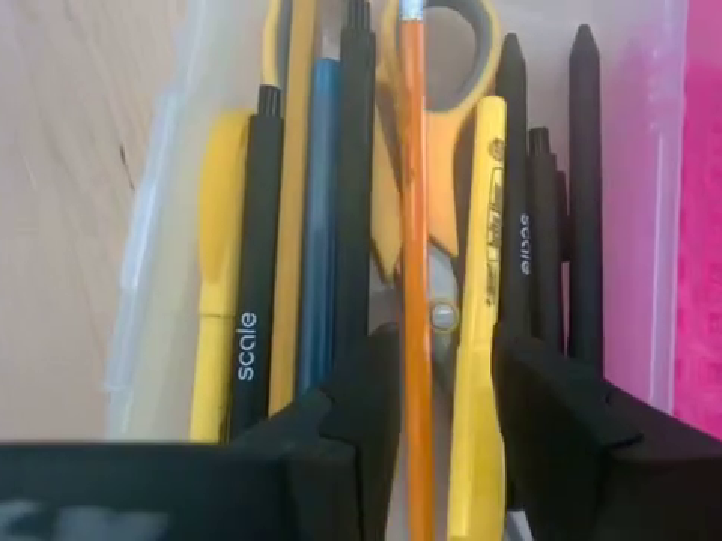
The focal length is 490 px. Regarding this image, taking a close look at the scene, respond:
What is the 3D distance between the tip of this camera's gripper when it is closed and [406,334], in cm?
2.8

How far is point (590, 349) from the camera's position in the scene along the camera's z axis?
5.34 inches

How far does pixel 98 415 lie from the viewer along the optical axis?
0.460 ft

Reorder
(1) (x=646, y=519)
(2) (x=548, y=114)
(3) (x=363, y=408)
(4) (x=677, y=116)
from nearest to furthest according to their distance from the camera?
(1) (x=646, y=519)
(3) (x=363, y=408)
(4) (x=677, y=116)
(2) (x=548, y=114)

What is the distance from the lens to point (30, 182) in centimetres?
14.6

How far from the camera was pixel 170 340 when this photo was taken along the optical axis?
144 mm

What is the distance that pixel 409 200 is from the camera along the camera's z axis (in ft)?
0.45

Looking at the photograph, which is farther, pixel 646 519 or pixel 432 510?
pixel 432 510

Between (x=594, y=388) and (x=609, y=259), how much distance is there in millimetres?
80

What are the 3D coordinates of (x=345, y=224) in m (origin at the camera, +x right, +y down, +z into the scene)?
(-0.004, -0.013, 0.135)

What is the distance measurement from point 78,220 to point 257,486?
0.14 m

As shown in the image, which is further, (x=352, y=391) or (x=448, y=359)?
(x=448, y=359)

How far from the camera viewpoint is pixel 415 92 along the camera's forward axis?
135 millimetres

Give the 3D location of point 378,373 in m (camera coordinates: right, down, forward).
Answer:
(0.003, 0.018, 0.087)

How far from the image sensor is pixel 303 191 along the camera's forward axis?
137mm

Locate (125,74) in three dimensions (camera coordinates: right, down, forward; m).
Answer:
(-0.071, -0.060, 0.152)

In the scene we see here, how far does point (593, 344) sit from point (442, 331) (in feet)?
0.14

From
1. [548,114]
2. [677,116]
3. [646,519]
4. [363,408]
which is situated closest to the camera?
[646,519]

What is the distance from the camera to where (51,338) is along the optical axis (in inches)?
5.58

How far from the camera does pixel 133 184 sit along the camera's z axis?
14.9cm

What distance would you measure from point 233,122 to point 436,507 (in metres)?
0.12

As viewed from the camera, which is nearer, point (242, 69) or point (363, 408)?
point (363, 408)

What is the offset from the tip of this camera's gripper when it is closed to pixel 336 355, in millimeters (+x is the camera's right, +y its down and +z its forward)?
(-25, 5, 25)

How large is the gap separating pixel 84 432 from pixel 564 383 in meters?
0.13

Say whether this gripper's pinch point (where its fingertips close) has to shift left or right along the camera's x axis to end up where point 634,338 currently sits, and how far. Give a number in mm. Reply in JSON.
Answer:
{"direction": "right", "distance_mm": 55}

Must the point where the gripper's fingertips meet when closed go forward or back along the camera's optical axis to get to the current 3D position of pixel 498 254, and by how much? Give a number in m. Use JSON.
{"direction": "forward", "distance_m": 0.029}

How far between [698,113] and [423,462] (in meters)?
0.15
